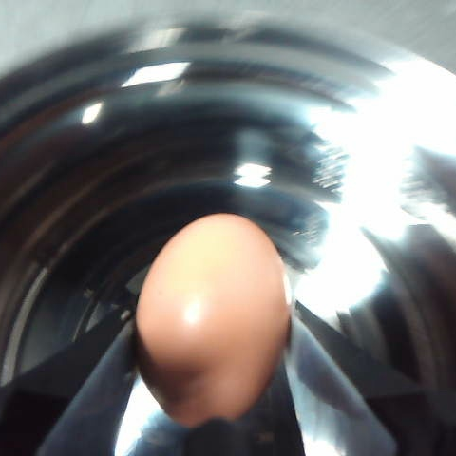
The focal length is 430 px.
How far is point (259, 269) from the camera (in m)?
0.109
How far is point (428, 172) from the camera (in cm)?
14.6
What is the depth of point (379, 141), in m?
0.156
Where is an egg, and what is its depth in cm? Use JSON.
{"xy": [214, 311], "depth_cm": 9.9}
